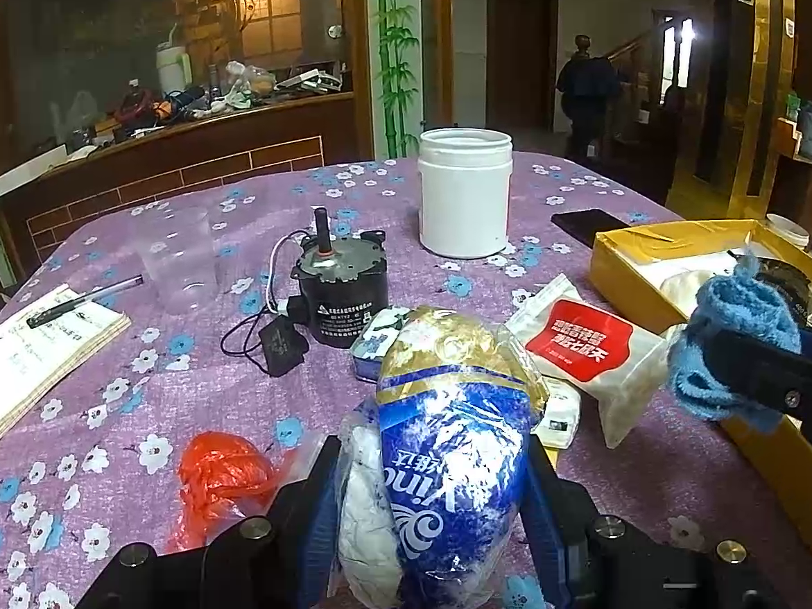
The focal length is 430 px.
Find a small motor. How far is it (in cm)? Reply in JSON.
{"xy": [342, 276], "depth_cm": 25.2}
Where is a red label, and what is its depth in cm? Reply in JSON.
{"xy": [581, 338], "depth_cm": 21.6}
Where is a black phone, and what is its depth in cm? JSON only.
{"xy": [581, 225], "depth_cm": 43.0}
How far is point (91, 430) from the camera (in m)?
0.208
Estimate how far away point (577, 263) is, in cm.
37.3
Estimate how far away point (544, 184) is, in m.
0.569
